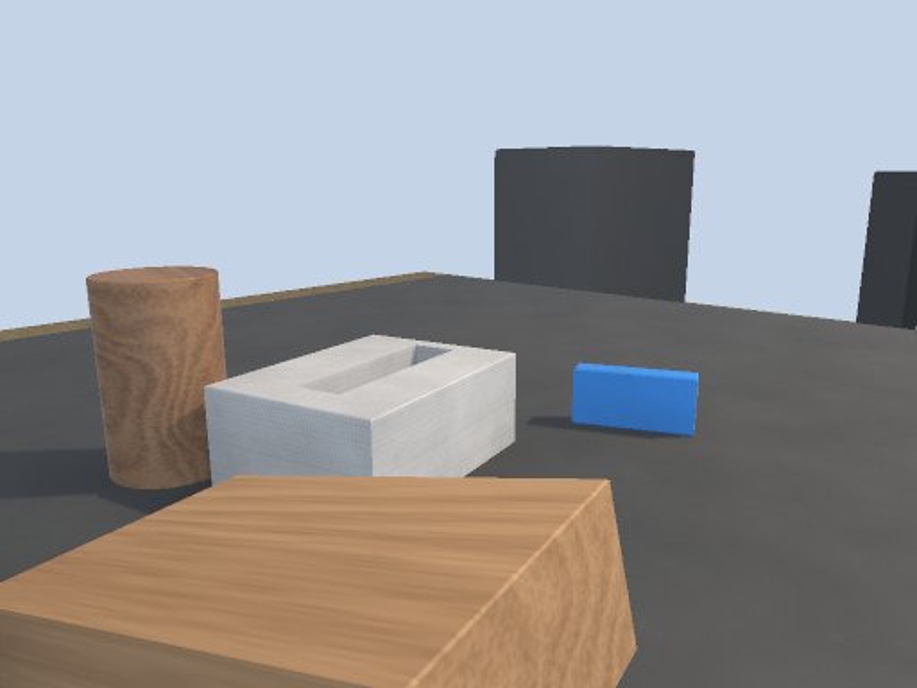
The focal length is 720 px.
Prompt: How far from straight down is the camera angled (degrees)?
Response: 77

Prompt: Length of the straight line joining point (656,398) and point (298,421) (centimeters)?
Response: 17

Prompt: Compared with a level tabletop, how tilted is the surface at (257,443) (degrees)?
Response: 90

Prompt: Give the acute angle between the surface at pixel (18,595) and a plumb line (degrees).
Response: 78

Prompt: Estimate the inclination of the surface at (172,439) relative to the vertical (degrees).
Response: 0

